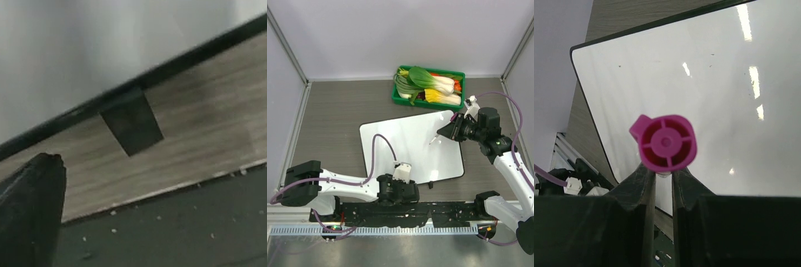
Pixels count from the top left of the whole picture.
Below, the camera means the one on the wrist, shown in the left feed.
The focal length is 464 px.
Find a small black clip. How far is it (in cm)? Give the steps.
Position in the image: (133, 121)
Endpoints: (111, 134), (152, 111)
Apparent span = √((152 − 111)² + (134 − 111)²) = 47 px
Real span ≈ 1.4 cm
Distance = focal length × real span ÷ apparent span = 464 × 1.4 ÷ 47 = 13.8 cm
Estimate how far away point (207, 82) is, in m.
0.161
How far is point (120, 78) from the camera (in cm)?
12.8
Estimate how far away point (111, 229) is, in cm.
18.1
